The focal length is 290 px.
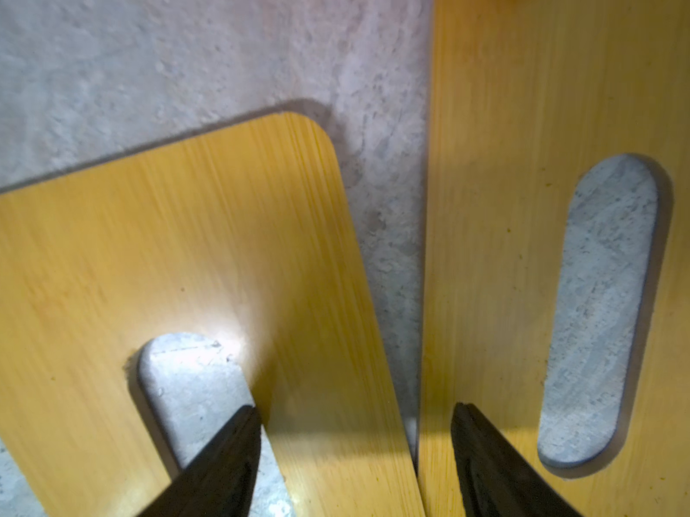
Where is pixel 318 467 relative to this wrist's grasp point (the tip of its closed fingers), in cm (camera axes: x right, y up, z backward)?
(-1.3, -2.1, -1.0)

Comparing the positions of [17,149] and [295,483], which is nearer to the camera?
[17,149]

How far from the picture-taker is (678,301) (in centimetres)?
9.9

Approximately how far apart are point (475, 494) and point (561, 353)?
0.056 metres

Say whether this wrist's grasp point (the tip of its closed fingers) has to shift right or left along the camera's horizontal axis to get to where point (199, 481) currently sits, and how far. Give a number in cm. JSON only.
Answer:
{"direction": "left", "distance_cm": 3.7}

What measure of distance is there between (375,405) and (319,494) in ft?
0.132

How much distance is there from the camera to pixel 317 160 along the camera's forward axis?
8.2cm

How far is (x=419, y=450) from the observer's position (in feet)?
0.354

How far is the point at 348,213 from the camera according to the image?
8.5 centimetres

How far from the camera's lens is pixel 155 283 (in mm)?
88

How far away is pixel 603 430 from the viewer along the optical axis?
0.115 m

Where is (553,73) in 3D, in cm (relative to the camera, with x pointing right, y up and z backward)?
(5.9, 4.9, -8.0)

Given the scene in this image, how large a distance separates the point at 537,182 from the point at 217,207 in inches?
3.73

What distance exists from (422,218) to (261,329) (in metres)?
0.061

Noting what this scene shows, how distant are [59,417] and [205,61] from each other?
112 mm

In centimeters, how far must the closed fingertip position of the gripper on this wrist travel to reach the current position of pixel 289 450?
2.7

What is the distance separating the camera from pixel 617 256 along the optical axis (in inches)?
3.82

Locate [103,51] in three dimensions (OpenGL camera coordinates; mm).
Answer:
(-63, 50, -77)

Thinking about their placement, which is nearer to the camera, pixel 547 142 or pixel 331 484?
pixel 547 142

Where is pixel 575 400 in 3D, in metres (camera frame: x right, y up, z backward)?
(0.090, -0.052, -0.111)

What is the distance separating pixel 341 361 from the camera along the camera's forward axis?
0.317 feet

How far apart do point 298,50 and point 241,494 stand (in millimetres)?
123

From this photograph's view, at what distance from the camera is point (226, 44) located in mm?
78

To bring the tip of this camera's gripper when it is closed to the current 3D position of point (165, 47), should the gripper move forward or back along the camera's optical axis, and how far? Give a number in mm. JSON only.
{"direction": "back", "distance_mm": 18}
